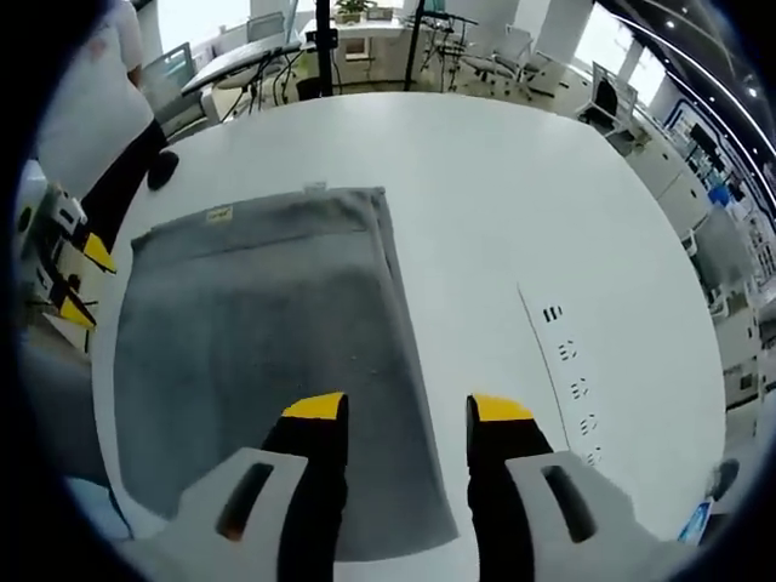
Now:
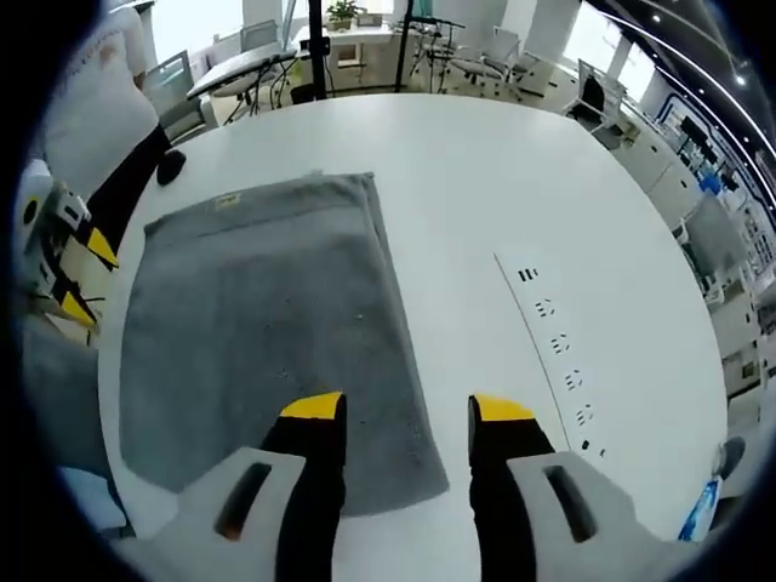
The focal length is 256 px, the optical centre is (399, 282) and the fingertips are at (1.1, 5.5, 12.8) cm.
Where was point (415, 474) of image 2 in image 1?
[423, 521]
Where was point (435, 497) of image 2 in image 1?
[443, 545]
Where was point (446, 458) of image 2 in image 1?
[455, 505]
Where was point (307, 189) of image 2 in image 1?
[307, 205]
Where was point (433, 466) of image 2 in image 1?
[442, 513]
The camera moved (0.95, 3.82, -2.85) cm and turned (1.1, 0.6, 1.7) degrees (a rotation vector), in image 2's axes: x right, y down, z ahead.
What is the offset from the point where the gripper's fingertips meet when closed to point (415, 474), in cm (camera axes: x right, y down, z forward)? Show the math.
In image 1: (423, 521)
Lens distortion: too large to triangulate
Depth ≈ 16.0 cm
Right of the camera ≈ 1.2 cm
Down from the camera ≈ 15.2 cm
From the fingertips = (right, down, depth) - fingertips = (1.2, 15.2, 16.0) - (1.1, 5.5, 12.8) = (0.1, 9.7, 3.2) cm
Between the fingers? no
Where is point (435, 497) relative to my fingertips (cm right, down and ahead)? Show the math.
In image 1: (443, 545)
Lens distortion: too large to triangulate
Depth ≈ 15.0 cm
Right of the camera ≈ 2.9 cm
Down from the camera ≈ 17.4 cm
From the fingertips = (right, down, depth) - fingertips = (2.9, 17.4, 15.0) - (1.1, 5.5, 12.8) = (1.8, 11.9, 2.2) cm
Between the fingers? no
